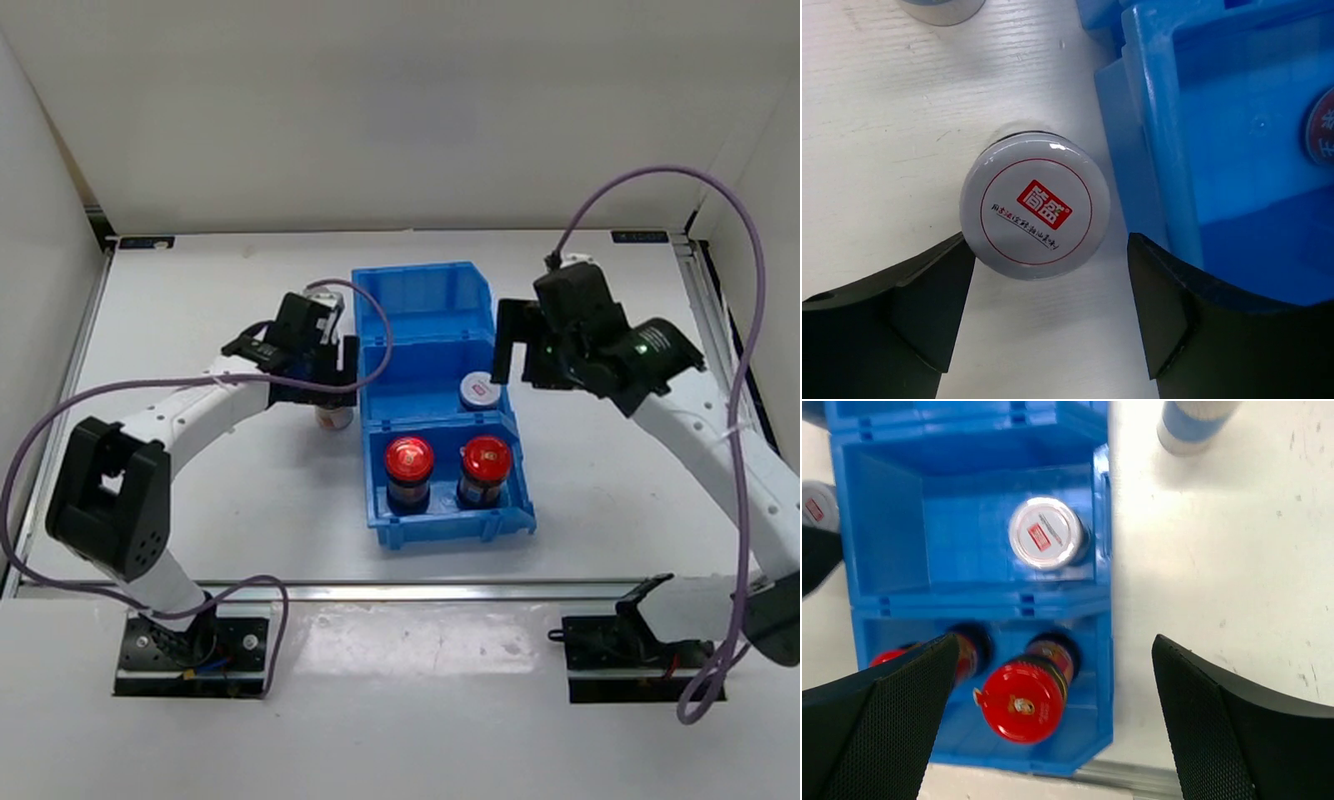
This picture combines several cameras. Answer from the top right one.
Query: How far is the short white-lidded bottle @ 1035,208 from where the fingertips are?
(1) 6 millimeters
(2) 13 millimeters
(3) 3 millimeters
(4) 26 millimeters
Result: 4
